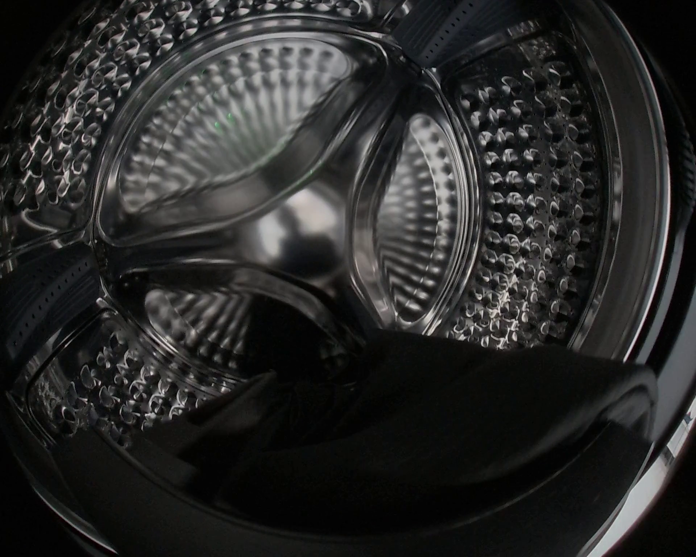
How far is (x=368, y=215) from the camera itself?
17.1 centimetres

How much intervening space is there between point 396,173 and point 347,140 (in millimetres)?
66

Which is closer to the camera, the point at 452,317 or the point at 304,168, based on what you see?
the point at 304,168

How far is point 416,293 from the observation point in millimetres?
265

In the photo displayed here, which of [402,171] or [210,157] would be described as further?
[402,171]

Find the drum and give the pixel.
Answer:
(291, 217)

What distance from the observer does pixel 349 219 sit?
0.16 meters

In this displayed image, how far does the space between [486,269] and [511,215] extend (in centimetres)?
8.5

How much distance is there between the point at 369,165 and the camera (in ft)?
0.52

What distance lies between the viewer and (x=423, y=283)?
0.26 metres

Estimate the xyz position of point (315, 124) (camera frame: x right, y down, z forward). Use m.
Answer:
(-0.029, -0.138, 0.138)

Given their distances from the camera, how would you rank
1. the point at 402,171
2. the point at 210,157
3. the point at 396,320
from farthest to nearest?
the point at 396,320, the point at 402,171, the point at 210,157

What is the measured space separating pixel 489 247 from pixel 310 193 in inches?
9.94

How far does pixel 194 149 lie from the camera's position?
12.1 centimetres

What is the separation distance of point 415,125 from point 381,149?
3.13 inches

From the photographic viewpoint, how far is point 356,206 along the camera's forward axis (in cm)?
16.2

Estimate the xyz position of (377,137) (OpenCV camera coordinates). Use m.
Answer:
(0.029, -0.136, 0.156)

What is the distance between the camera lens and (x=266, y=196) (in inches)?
5.35
